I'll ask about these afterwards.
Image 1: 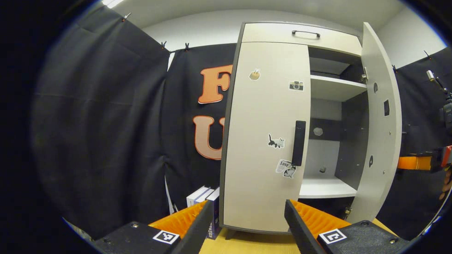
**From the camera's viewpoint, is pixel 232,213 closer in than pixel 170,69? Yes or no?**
Yes.

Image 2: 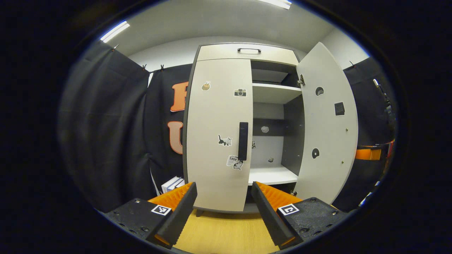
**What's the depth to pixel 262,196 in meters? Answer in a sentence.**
The estimated depth of pixel 262,196 from the camera is 0.100 metres.

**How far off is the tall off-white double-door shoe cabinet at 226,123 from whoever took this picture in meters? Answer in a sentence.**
Looking through the camera, the tall off-white double-door shoe cabinet at 226,123 is about 0.418 metres away.

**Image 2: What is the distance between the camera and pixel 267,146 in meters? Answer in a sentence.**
Pixel 267,146 has a depth from the camera of 0.689 metres.

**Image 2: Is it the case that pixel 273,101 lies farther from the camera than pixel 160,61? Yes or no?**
No.

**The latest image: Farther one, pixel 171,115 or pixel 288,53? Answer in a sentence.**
Out of pixel 171,115 and pixel 288,53, the one further from the camera is pixel 171,115.

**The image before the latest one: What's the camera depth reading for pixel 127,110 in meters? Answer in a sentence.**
The range from the camera to pixel 127,110 is 0.757 metres.

